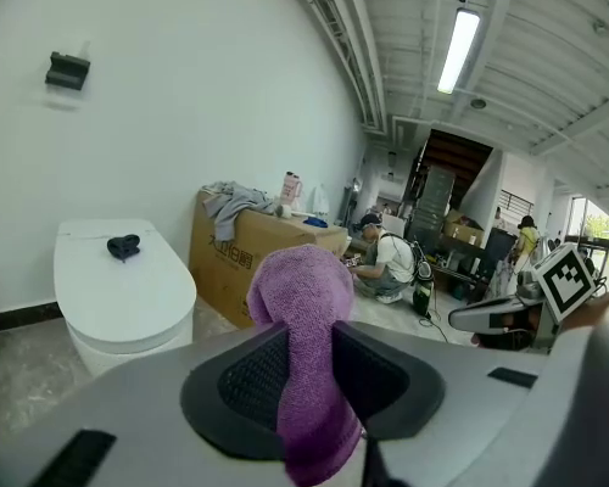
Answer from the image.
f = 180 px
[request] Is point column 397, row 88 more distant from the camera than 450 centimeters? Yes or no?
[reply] No.
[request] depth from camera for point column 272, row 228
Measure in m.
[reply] Depth: 0.771 meters.
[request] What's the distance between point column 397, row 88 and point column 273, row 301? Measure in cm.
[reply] It comes to 336.0 centimeters.
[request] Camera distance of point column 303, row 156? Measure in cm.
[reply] Point column 303, row 156 sits about 179.8 centimeters away.
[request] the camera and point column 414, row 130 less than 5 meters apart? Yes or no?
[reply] Yes.
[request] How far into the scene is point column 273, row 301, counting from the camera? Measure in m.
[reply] 0.105 meters.
